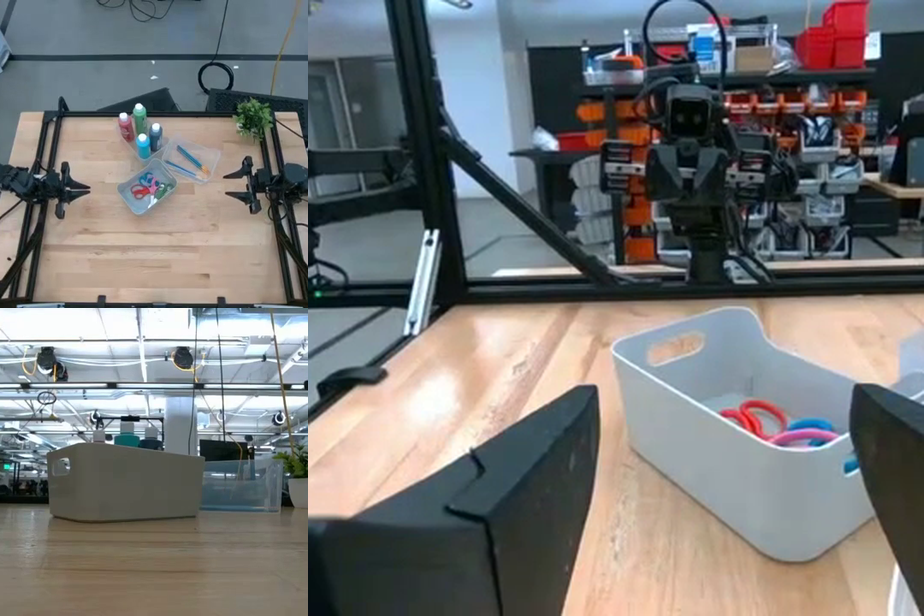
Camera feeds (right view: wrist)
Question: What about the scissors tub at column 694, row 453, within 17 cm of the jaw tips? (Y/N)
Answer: N

